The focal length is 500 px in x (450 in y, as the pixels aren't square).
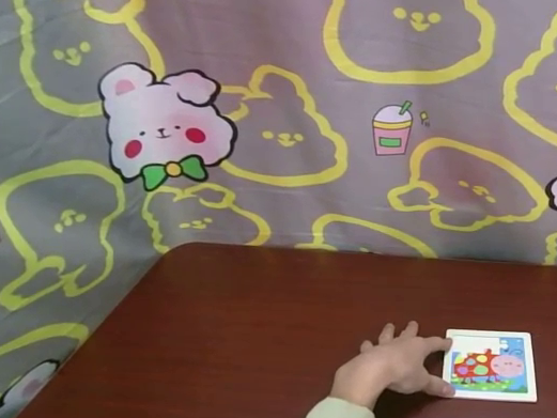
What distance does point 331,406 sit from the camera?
1.439ft

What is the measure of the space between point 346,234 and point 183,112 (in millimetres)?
292

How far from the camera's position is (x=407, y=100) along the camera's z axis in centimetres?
63.8

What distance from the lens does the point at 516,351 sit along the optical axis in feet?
1.850

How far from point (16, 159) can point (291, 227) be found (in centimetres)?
35.3

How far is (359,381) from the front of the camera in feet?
1.506

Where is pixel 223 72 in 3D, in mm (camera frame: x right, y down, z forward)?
(-62, -186, 691)

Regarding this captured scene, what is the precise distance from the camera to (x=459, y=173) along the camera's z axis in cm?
67.4

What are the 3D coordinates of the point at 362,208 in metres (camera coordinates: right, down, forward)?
(0.122, -0.002, 0.753)

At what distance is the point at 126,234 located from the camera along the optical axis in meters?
0.778

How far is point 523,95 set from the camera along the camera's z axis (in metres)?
0.547

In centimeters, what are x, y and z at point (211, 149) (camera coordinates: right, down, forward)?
(-8.6, -9.0, 77.3)

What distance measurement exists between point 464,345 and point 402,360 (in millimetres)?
146

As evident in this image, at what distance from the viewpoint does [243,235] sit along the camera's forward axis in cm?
86.1

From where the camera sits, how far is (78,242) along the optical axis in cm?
69.7
